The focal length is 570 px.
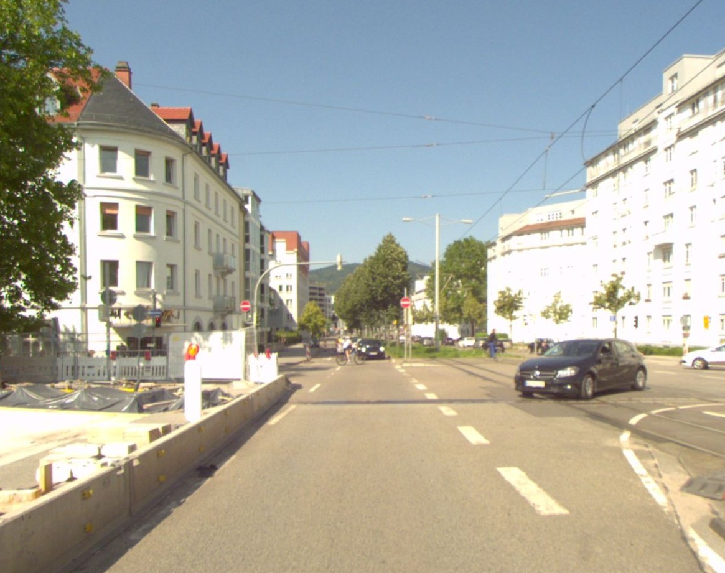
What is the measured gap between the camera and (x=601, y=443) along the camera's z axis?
8.15 m

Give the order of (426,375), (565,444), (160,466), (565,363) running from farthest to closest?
1. (426,375)
2. (565,363)
3. (565,444)
4. (160,466)

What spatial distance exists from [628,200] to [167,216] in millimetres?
40994

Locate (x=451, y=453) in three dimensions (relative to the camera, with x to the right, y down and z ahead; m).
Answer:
(1.29, 2.37, 7.80)

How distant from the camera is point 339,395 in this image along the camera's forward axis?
625 inches

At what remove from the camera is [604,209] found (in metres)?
58.0

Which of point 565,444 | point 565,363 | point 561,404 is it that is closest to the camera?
point 565,444

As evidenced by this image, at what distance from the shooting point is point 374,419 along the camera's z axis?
1124 centimetres

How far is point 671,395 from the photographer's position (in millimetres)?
13888

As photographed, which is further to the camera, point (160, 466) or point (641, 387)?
point (641, 387)

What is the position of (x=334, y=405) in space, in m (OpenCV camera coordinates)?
(-0.65, 2.97, 13.96)

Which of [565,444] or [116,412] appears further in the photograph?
[116,412]

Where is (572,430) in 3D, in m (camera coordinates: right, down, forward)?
(3.60, 2.45, 9.20)

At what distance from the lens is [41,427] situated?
11674mm

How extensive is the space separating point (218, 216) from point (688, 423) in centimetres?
4206

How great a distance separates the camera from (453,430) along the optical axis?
959 cm

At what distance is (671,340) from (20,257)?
4515 cm

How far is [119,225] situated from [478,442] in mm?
35249

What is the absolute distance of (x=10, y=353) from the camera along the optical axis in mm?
21391

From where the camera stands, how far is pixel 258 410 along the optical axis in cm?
1145

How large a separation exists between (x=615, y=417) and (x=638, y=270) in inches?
1793

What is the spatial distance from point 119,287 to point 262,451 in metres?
33.5

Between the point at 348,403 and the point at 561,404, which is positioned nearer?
the point at 561,404
